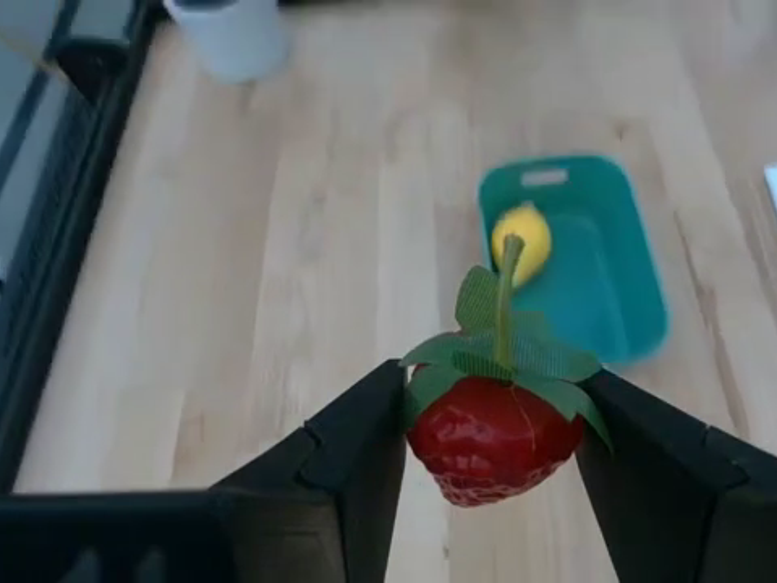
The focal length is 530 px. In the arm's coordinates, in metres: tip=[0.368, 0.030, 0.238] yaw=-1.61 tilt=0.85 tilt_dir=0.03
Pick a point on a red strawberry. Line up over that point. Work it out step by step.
Red strawberry: at (488, 438)
Where the gripper would land: (493, 387)
Error right in the picture ≈ -0.001 m
Error up in the picture ≈ -0.016 m
Picture right, in the arm's axes = (cos(yaw), sin(yaw)) = (cos(-1.61), sin(-1.61)) = (-0.039, -0.999)
Picture up, in the arm's axes = (-sin(yaw), cos(yaw)) = (0.999, -0.039)
Move = error right × picture right + error up × picture up = -0.001 × (-0.039, -0.999) + (-0.016) × (0.999, -0.039) = (-0.016, 0.002) m
Goal = tip + move = (0.368, 0.030) + (-0.016, 0.002) = (0.352, 0.032) m
Distance to move = √((-0.016)² + 0.002²) = 0.016 m
Already lined up (within 0.02 m)? 0.016 < 0.02, so yes
